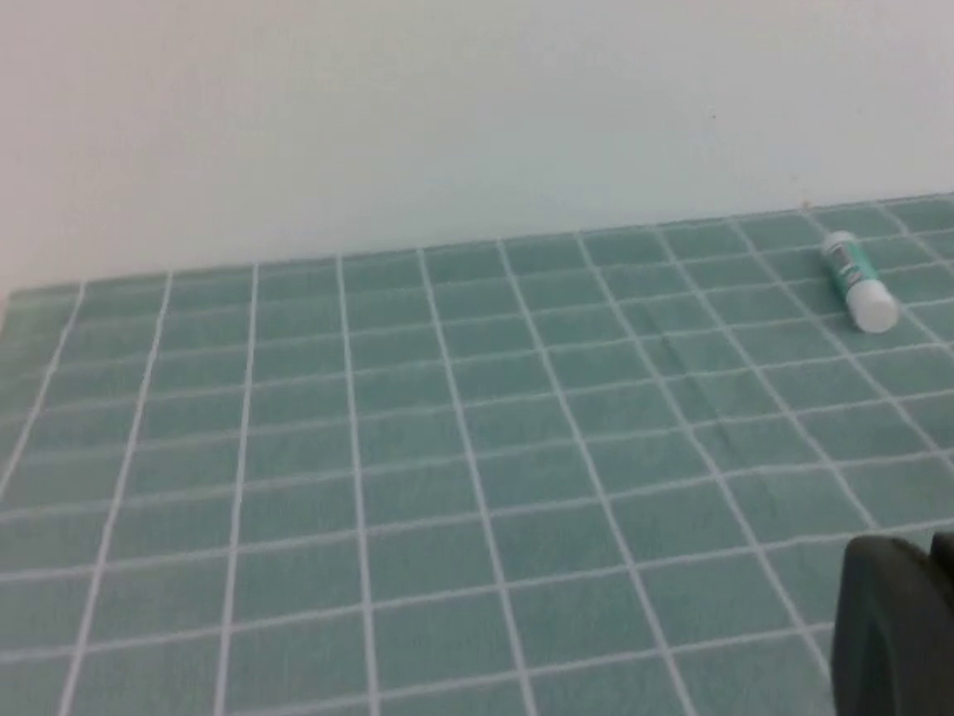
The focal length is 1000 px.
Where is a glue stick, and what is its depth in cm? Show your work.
Location: (870, 302)
Opposite edges: (840, 292), (875, 273)
Apparent size = √((875 - 840)² + (292 - 273)²) = 40 px
Physical size ≈ 2.0 cm
Distance from the camera = focal length · physical size / apparent size = 1000 · 2.0 / 40 = 50.0 cm
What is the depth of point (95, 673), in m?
0.34
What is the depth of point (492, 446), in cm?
45.1
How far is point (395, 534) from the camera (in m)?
0.40
